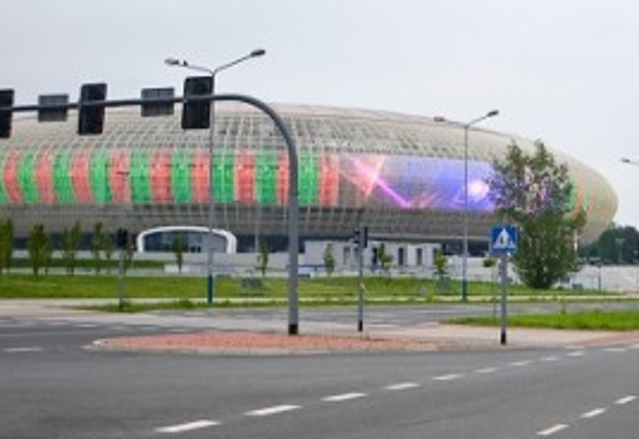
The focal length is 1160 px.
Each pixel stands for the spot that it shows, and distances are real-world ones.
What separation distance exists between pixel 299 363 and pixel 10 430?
431 inches

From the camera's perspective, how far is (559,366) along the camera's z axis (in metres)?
23.3

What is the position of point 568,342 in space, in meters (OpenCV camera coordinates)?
(7.15, 3.52, 32.64)

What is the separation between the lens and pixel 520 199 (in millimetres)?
74516

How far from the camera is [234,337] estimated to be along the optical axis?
99.2 ft

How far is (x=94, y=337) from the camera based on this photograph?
101 ft

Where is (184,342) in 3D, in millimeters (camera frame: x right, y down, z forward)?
(-3128, 2917, 27878)

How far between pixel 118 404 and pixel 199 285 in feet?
198

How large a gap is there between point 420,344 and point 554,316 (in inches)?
720

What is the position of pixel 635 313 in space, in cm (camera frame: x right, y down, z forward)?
(1418, 420, 5068)

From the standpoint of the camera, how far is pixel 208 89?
100 feet

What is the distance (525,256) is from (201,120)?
152 ft

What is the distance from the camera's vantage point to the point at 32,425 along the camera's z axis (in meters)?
13.0

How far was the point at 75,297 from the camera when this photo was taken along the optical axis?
60.7 meters

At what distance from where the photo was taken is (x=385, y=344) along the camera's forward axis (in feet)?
95.4

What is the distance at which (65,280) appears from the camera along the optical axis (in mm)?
74333
